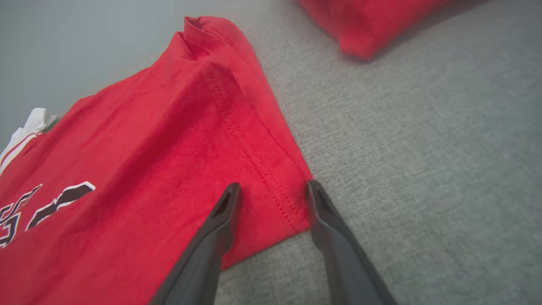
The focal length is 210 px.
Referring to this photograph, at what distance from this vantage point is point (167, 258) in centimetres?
10.6

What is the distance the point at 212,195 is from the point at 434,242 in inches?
4.03

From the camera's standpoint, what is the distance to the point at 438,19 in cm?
12.2

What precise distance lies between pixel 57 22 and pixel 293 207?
702 mm

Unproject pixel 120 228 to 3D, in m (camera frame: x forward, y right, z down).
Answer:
(0.121, -0.089, 0.034)

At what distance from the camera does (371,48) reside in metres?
0.115

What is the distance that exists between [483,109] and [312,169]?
8.2 cm

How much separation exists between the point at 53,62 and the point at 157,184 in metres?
0.639

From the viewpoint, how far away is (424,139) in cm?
9.4

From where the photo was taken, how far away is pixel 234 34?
172 mm

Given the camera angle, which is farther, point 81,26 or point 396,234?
point 81,26

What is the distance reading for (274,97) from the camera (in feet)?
0.446

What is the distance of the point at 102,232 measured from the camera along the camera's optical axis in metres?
0.128

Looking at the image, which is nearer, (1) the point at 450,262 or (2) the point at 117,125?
(1) the point at 450,262

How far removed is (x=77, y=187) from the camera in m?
0.156

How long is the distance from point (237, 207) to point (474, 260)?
0.093 meters

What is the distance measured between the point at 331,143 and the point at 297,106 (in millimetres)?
35

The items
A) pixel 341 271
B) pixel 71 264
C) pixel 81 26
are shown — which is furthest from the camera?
pixel 81 26

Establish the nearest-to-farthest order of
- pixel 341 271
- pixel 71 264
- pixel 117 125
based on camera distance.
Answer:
pixel 341 271
pixel 71 264
pixel 117 125

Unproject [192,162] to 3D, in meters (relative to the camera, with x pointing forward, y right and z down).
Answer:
(0.128, -0.048, -0.004)

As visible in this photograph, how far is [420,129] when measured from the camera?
9.6 centimetres

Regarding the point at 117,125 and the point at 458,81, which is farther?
the point at 117,125

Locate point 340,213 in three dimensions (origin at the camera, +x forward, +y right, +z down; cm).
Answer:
(9.2, 3.0, 1.9)
